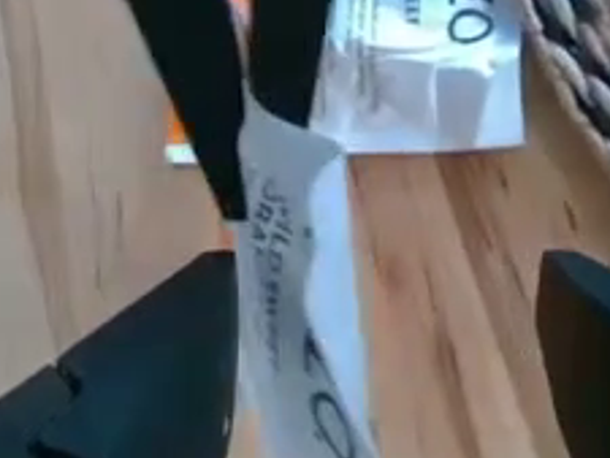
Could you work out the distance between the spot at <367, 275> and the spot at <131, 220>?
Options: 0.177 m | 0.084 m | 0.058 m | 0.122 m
0.058 m
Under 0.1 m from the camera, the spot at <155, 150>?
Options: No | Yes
No
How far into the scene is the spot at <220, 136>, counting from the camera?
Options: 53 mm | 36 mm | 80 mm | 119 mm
119 mm
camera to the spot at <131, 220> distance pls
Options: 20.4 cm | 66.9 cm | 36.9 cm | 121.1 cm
20.4 cm
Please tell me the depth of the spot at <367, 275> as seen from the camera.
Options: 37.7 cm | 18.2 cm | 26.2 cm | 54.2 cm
18.2 cm
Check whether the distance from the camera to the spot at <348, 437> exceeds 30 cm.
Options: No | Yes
No
